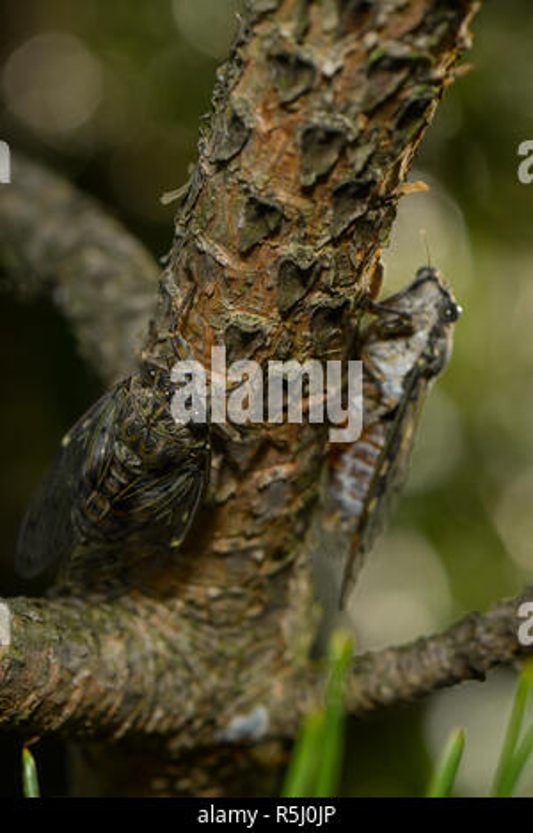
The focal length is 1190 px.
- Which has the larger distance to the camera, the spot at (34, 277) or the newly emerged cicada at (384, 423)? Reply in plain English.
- The spot at (34, 277) is further away.
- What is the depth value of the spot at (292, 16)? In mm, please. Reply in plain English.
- Somewhere near 81 millimetres.
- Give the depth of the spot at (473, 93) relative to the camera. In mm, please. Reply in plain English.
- It's roughly 141 millimetres from the lens.
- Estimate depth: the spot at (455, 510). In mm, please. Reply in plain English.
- 147 millimetres, roughly.
